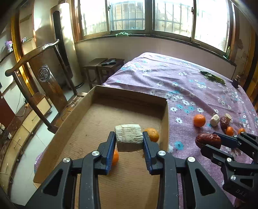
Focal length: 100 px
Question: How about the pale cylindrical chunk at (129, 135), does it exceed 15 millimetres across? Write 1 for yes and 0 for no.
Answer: 1

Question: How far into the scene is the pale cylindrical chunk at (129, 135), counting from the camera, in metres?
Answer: About 0.106 metres.

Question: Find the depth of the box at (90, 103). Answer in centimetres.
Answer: About 26.2 centimetres.

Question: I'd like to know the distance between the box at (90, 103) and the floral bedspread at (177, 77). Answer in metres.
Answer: About 0.382 metres.

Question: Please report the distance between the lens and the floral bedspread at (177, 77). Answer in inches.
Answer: About 15.8 inches.

